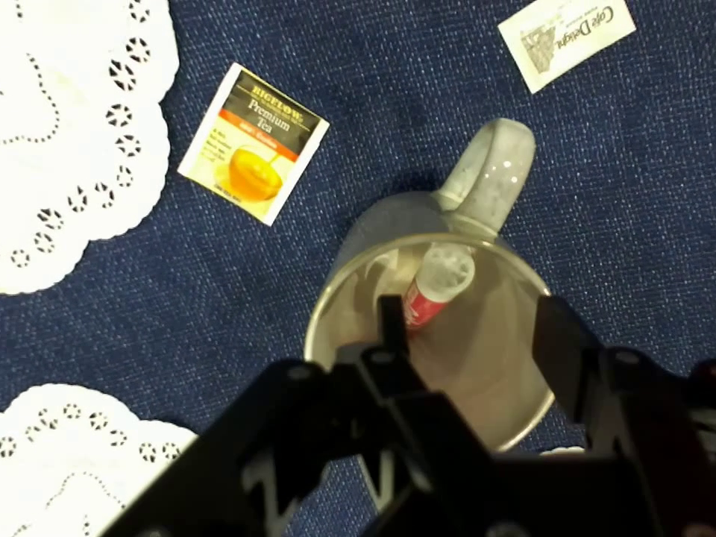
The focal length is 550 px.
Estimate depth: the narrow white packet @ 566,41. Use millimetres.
267
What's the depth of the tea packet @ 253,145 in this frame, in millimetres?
285
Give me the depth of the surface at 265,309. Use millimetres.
314
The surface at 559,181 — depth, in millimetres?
289
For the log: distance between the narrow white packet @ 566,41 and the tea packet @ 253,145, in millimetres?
165
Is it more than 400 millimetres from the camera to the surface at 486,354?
No
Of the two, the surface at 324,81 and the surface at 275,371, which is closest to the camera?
surface at 275,371
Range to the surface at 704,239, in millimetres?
296
